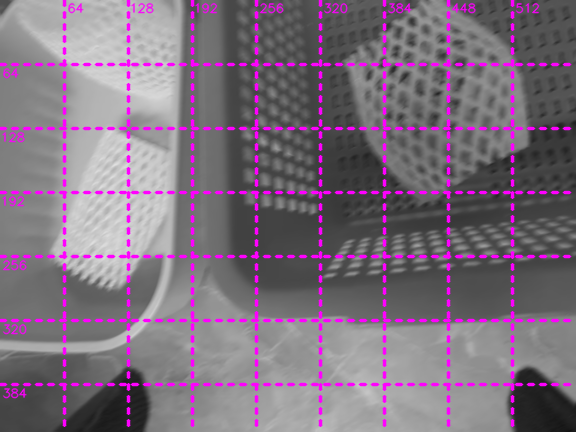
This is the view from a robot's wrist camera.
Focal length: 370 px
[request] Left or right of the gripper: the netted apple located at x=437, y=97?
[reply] right
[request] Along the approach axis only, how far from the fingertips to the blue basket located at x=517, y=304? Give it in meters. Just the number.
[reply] 0.042
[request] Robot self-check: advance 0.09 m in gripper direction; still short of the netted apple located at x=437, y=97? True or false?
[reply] true
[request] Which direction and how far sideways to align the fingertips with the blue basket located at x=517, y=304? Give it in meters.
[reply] right by 0.073
